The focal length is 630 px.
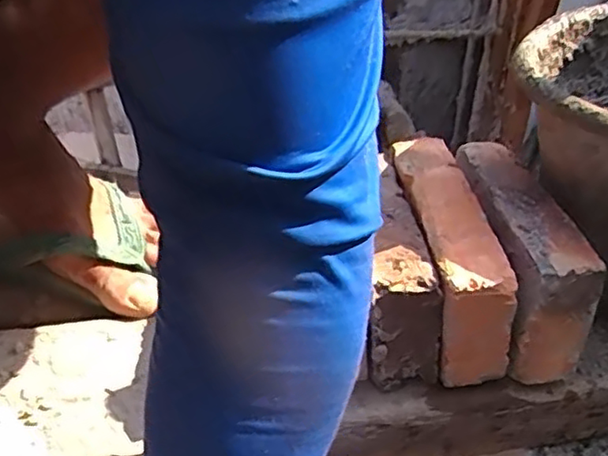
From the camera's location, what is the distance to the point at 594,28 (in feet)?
1.529

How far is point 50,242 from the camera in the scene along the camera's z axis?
465mm

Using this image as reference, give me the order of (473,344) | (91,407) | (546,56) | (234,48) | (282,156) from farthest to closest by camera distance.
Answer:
(546,56) > (91,407) > (473,344) > (282,156) > (234,48)

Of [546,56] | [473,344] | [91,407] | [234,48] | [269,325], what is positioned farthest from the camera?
[546,56]

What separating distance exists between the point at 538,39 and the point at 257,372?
0.330 metres

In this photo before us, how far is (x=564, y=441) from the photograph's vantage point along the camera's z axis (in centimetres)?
41.5

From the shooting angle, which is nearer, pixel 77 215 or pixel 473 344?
pixel 473 344

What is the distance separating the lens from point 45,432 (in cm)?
38.0

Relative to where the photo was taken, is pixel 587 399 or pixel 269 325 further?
pixel 587 399

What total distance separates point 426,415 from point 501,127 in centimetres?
43.8

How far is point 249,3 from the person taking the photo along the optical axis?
6.48 inches

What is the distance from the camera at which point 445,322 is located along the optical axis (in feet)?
1.148

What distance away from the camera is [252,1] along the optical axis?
164 mm

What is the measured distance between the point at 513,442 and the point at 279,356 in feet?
0.847

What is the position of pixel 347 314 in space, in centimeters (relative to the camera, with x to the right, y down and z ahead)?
(1.6, 3.2, 22.6)

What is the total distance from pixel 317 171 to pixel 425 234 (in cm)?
20.0

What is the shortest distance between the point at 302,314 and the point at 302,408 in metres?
0.037

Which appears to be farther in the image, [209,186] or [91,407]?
[91,407]

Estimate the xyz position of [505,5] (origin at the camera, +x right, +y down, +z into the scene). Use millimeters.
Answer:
(215, -234, 666)

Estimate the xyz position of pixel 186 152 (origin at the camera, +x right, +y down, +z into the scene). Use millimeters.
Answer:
(-34, -22, 196)

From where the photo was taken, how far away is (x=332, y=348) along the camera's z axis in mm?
226

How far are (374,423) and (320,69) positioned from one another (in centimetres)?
25.7

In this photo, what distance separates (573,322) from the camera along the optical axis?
34.7 cm
